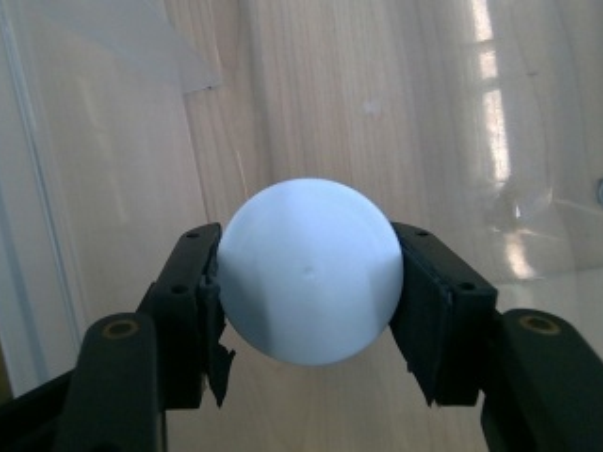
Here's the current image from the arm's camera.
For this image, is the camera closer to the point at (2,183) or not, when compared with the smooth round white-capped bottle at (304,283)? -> No.
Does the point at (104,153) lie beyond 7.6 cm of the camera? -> Yes.
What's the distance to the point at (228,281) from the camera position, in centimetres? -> 8.0 cm.
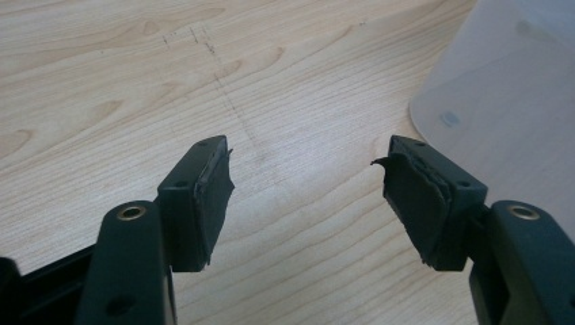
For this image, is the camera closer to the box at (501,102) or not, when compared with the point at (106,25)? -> Yes.
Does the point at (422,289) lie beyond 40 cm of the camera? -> No.
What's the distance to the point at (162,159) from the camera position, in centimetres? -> 17.0 cm.
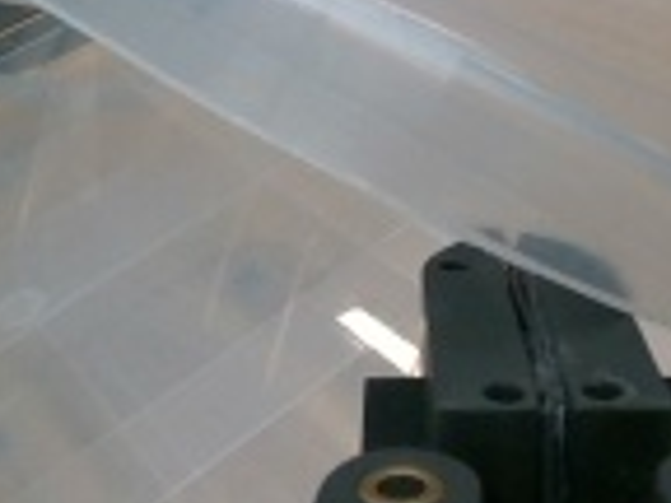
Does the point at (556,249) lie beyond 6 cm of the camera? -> Yes.
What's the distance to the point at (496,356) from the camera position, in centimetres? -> 8.6 cm.
